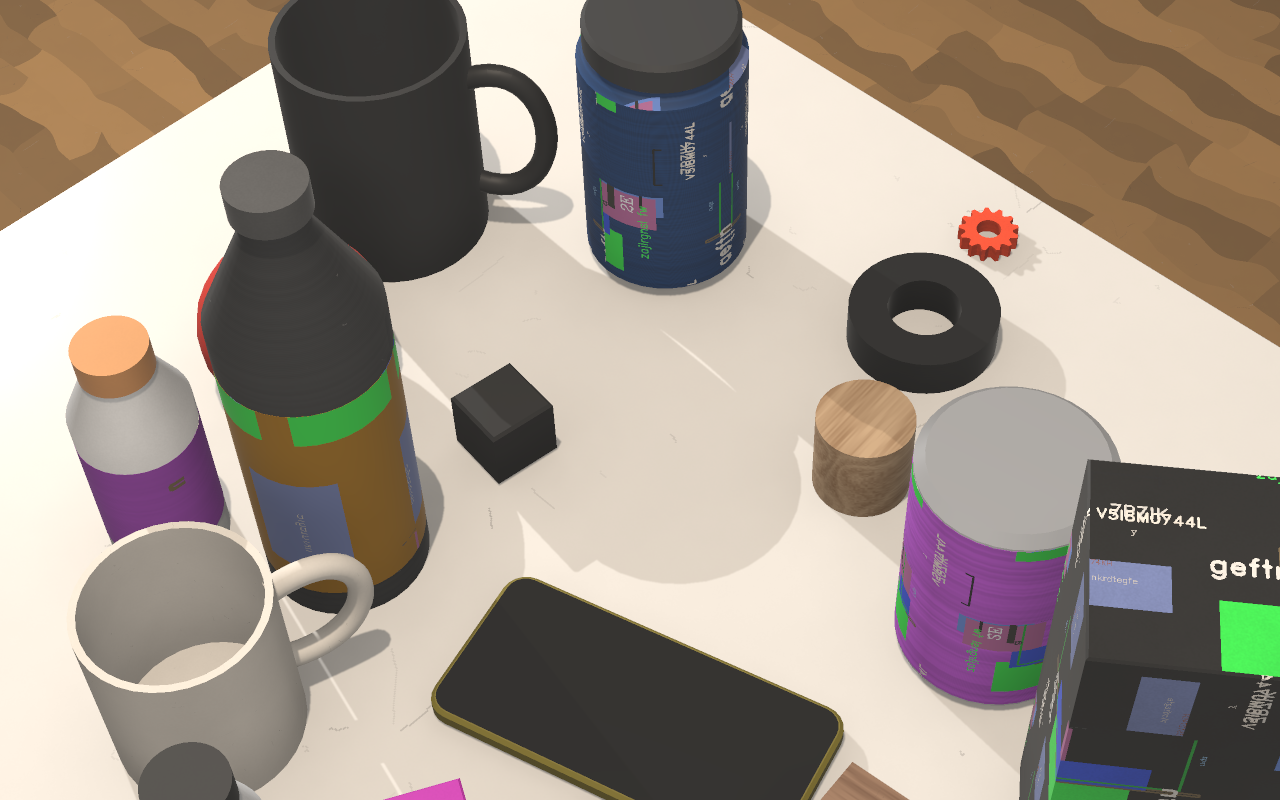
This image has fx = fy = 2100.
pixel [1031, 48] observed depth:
215 centimetres.
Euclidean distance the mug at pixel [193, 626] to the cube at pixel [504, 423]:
15 centimetres.
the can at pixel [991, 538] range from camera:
73 centimetres.
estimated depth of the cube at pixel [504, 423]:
87 centimetres.
